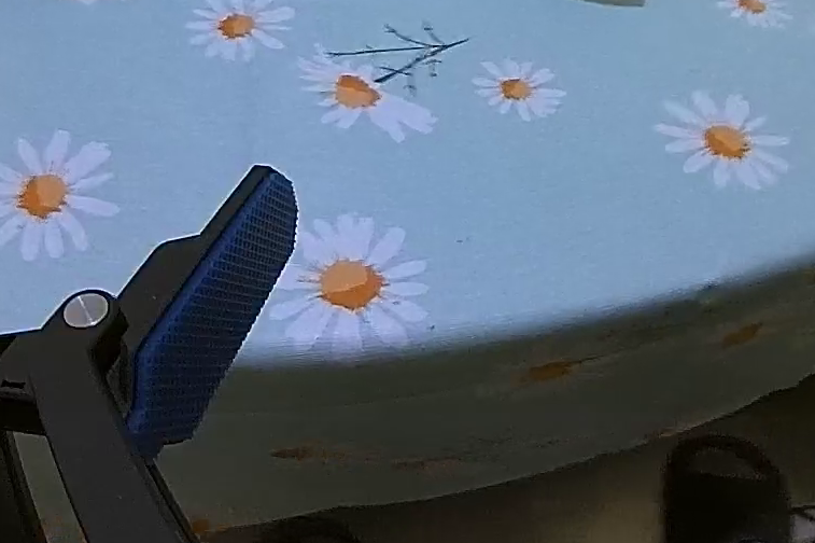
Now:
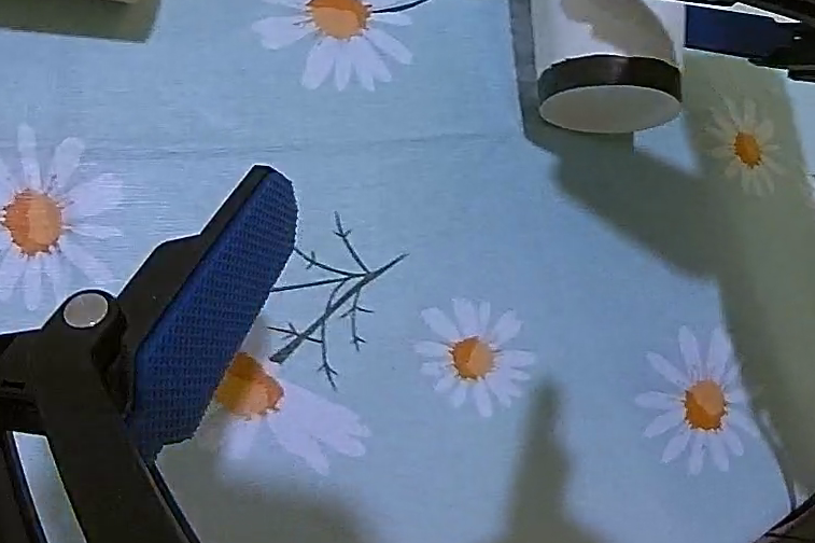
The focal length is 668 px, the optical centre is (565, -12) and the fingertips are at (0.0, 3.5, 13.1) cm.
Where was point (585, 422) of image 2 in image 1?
[608, 137]
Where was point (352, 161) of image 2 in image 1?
out of view
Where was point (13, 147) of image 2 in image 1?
out of view
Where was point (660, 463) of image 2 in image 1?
[681, 172]
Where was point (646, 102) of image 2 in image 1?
out of view
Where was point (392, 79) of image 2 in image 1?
out of view
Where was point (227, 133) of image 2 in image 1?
out of view
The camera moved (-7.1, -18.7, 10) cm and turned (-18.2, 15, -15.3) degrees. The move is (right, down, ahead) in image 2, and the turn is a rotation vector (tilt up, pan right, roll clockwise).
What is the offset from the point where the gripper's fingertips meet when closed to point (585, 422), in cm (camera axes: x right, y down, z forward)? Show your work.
Match in image 1: (608, 137)
Lens distortion: too large to triangulate
Depth by eye ≈ 19.7 cm
Right of the camera ≈ 0.7 cm
Down from the camera ≈ 15.1 cm
Offset = (right, down, depth) − fingertips = (0.7, 15.1, 19.7) − (0.0, 3.5, 13.1) = (0.7, 11.6, 6.6) cm
Is that point where the fingertips would close? no
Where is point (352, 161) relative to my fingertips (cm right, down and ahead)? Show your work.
Match in image 1: out of view, so can't triangulate
Depth by eye ≈ 20.7 cm
Right of the camera ≈ -7.0 cm
Down from the camera ≈ 5.7 cm
Offset = (right, down, depth) − fingertips = (-7.0, 5.7, 20.7) − (0.0, 3.5, 13.1) = (-7.0, 2.2, 7.6) cm
Is that point where the fingertips would close? no
